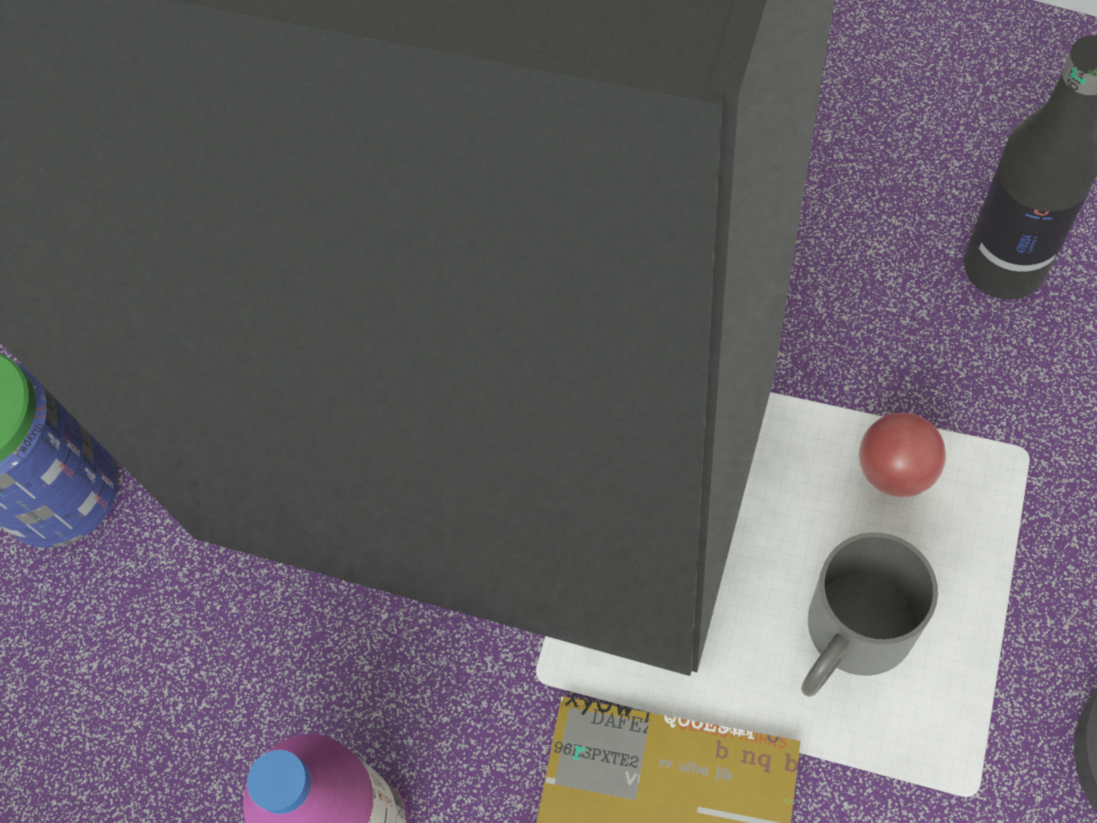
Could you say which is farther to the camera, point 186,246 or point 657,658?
point 657,658

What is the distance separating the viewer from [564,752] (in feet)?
2.738

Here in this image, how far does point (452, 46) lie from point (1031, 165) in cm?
59.2

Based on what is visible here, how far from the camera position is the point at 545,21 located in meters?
0.339

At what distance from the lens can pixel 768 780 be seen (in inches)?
32.15

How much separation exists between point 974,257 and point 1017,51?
0.215 m

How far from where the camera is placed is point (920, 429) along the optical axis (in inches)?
33.84

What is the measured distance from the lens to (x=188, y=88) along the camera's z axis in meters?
0.390

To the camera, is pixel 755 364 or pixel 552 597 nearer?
pixel 755 364

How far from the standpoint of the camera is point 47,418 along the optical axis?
33.02 inches

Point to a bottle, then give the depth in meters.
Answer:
(1038,185), 0.831 meters

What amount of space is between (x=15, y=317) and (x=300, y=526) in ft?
0.797

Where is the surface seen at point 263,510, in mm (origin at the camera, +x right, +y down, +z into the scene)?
(-174, 61, 803)

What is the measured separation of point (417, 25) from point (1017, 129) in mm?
605

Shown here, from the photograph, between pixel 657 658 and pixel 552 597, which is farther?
pixel 657 658

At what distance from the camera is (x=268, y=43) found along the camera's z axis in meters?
0.357

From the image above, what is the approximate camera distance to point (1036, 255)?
0.900m

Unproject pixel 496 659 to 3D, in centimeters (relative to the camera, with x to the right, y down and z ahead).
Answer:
(-3.4, 16.5, 87.5)
